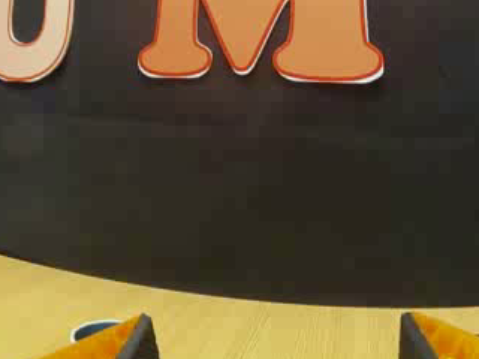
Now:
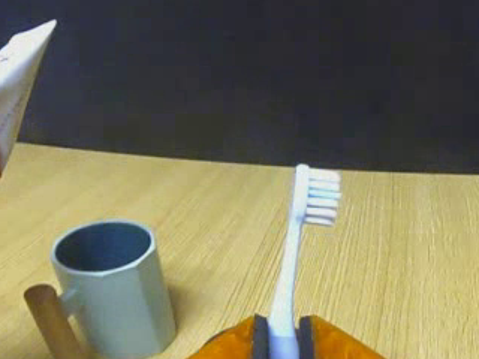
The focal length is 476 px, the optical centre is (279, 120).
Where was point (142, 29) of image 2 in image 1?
[131, 173]
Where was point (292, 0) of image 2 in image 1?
[261, 163]
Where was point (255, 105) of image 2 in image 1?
[221, 246]
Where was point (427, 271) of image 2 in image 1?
out of view
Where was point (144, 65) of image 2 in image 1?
[128, 203]
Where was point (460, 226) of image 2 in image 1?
[392, 347]
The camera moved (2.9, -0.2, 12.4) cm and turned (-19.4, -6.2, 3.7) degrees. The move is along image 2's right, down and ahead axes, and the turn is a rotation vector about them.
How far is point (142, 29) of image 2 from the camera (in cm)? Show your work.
In image 1: (131, 173)
Lens distortion: too large to triangulate
Estimated depth ≈ 62.3 cm
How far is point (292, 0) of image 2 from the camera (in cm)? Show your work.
In image 1: (261, 163)
Lens distortion: too large to triangulate
Estimated depth ≈ 54.6 cm
